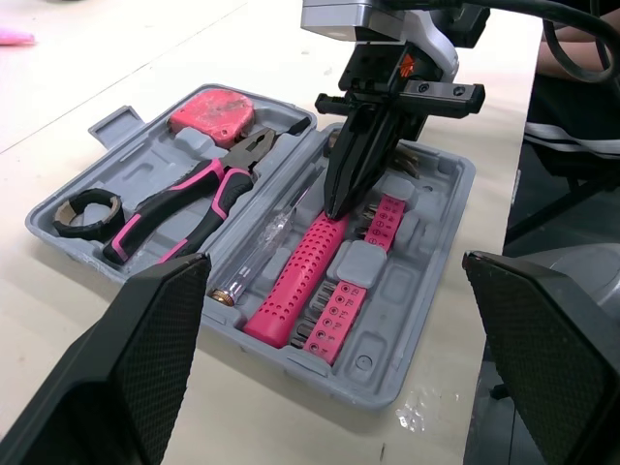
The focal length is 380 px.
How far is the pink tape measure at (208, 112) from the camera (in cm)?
32.0
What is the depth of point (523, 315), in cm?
7.6
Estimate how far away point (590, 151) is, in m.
0.821
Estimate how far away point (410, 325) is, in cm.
19.6
